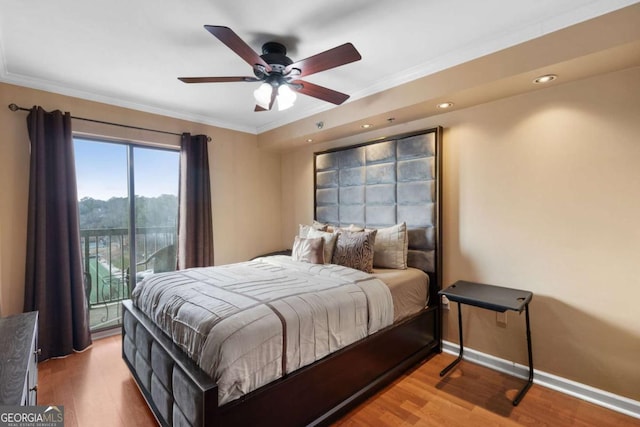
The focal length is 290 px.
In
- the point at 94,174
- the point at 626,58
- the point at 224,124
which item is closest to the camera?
the point at 626,58

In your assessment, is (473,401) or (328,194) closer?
(473,401)

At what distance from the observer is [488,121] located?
8.68 feet

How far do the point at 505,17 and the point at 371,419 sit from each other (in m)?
2.79

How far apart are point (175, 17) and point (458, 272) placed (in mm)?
3084

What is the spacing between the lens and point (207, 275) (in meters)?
2.51

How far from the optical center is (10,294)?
2.70 m

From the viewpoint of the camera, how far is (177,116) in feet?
12.1

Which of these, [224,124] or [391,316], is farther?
[224,124]

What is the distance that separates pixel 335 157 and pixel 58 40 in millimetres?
2752

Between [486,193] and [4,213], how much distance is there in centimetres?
437

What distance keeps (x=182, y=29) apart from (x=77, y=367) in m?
2.96

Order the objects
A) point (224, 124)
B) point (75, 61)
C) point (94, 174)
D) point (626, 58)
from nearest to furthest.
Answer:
point (626, 58), point (75, 61), point (94, 174), point (224, 124)

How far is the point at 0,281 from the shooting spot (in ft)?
8.68

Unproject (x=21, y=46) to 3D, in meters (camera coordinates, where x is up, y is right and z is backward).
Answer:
(1.24, -2.22, -2.19)

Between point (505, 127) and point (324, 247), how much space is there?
1.96 m

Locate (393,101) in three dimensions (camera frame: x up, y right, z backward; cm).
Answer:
(106, 69, -278)

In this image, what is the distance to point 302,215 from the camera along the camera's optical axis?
4477 mm

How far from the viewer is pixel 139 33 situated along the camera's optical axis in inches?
81.0

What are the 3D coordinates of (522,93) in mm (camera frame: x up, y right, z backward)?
(992, 1674, -2436)

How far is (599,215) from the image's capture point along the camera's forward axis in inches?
84.2

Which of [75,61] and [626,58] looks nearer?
[626,58]

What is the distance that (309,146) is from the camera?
4336 millimetres
